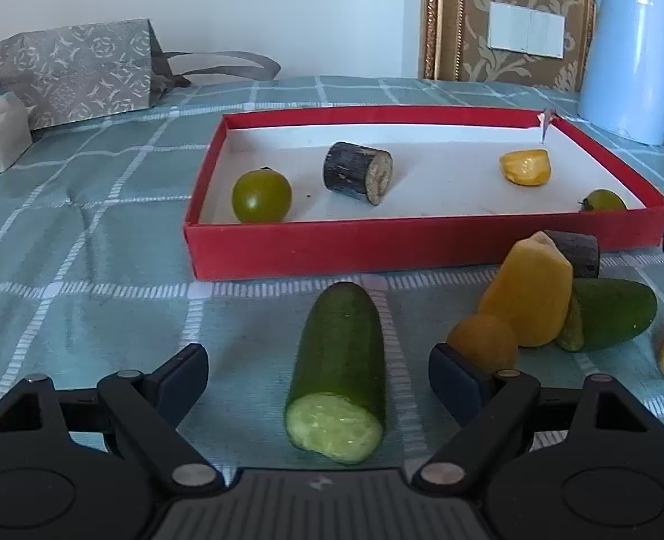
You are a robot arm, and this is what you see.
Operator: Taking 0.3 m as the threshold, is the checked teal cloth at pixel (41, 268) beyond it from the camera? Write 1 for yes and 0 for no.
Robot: 0
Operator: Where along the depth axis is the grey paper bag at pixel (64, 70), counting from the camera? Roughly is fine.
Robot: 0.41 m
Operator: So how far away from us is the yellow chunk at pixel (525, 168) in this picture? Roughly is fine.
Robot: 0.29 m
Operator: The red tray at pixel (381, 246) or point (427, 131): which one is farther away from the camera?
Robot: point (427, 131)
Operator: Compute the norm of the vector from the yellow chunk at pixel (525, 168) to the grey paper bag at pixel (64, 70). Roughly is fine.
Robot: 0.52 m
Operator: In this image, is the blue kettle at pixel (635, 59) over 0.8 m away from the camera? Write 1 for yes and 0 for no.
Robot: 0
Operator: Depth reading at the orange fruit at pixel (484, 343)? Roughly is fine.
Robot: 0.15 m
